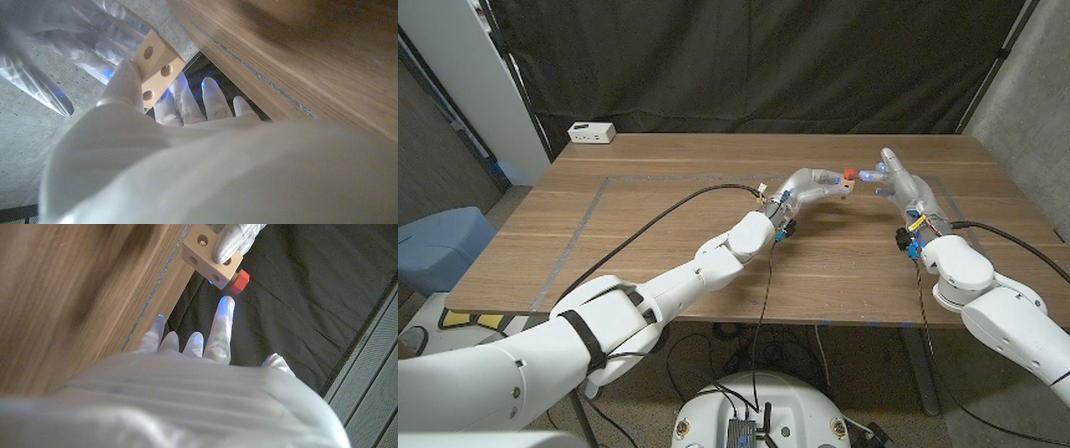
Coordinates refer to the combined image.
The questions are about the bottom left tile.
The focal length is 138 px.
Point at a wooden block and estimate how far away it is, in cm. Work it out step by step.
Position in the image: (207, 256)
Endpoints: (186, 236), (234, 273)
Apparent size = √((234 − 186)² + (273 − 236)²) = 61 px
Physical size ≈ 6.4 cm
Distance from the camera = focal length × physical size / apparent size = 138 × 6.4 / 61 = 14.5 cm
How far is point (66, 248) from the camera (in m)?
0.148
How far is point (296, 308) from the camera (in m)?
0.633
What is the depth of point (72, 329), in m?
0.206
